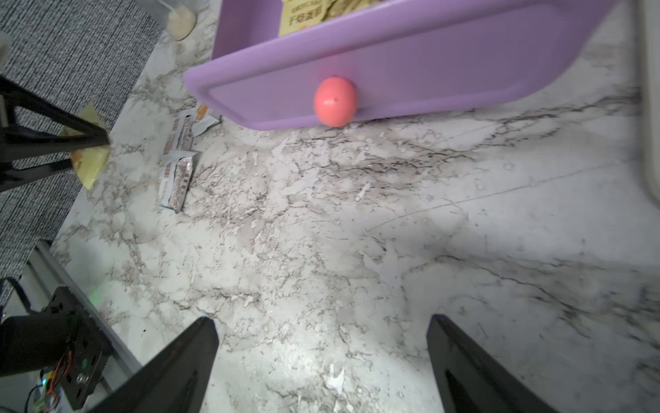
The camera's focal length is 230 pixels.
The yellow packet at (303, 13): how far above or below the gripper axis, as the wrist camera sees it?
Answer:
12.7cm up.
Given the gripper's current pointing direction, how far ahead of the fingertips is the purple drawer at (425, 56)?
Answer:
5.2cm.
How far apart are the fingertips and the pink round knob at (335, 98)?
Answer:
10.3cm.
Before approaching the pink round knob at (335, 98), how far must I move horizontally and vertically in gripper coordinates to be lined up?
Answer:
0.6cm to the right, 7.8cm up.
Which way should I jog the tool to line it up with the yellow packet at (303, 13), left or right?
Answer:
Left.
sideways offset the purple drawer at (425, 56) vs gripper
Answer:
4.4cm to the right.
